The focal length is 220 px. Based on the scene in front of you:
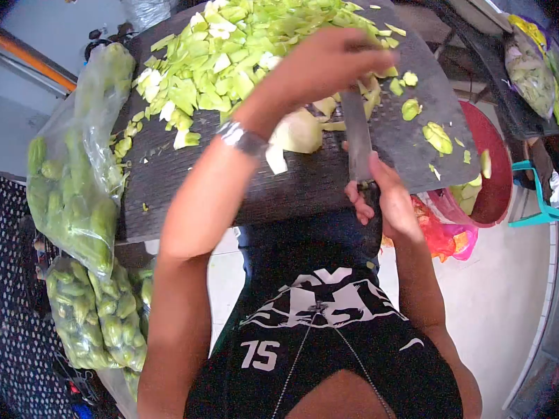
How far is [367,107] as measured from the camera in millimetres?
349

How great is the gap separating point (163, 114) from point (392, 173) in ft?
1.49

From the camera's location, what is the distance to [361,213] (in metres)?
0.31

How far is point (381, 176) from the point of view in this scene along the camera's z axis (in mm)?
275

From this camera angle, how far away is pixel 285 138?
1.124ft

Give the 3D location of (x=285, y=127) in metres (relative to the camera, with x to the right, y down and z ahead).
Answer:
(0.011, -0.136, 0.340)

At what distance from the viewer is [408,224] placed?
0.26 m

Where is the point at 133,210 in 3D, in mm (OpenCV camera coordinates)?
(-318, 2, 391)

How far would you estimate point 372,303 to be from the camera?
0.880 ft

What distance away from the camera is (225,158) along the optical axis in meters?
0.21

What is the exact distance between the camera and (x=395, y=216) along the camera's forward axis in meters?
0.26

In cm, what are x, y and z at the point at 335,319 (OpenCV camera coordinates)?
(7.6, 14.8, 25.8)

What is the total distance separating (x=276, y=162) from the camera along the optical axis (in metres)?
0.36
